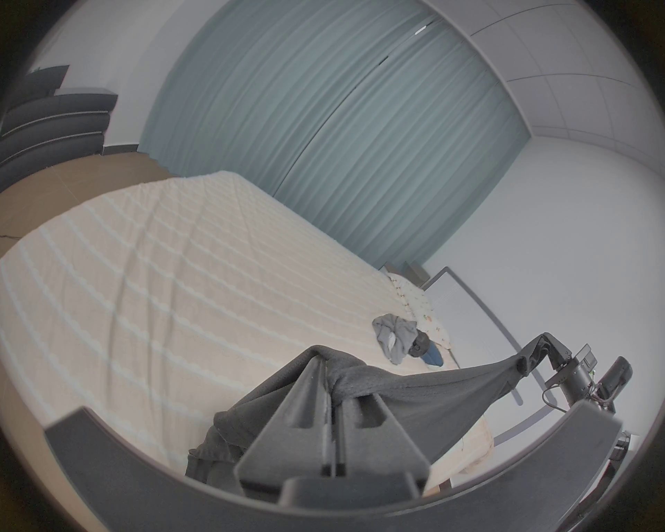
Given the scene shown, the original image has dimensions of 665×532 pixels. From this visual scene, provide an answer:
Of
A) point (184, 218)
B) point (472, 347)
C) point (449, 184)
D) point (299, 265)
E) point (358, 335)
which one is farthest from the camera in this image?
point (449, 184)

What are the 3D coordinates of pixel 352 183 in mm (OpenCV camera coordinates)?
(177, -709, 1466)

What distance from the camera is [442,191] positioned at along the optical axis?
1516 millimetres

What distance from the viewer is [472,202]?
5.143 feet

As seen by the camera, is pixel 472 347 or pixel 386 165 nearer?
pixel 472 347

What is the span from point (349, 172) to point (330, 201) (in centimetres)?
29.8

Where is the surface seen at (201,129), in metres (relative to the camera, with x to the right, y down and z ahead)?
(-1.142, -1.190, 1.105)

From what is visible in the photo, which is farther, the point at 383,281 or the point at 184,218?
the point at 383,281

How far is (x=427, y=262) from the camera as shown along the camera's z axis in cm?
189.9

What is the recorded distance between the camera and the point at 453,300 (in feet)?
4.436

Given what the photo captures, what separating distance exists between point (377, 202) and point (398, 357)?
1.326m

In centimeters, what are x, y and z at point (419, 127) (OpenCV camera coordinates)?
(76.3, -119.3, 122.0)

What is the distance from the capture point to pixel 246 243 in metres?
0.616

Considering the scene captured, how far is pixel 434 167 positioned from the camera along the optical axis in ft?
4.593

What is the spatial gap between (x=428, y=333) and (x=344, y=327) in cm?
77.2

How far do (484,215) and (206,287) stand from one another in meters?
2.249

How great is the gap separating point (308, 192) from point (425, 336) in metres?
1.378

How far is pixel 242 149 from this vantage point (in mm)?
1253

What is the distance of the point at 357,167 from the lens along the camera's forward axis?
1.398m

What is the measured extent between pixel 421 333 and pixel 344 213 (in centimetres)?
118.3

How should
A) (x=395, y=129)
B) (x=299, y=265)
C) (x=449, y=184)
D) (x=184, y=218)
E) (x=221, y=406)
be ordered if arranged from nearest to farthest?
1. (x=221, y=406)
2. (x=184, y=218)
3. (x=299, y=265)
4. (x=395, y=129)
5. (x=449, y=184)

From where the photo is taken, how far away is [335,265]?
3.319ft

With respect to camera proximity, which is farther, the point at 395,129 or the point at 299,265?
the point at 395,129
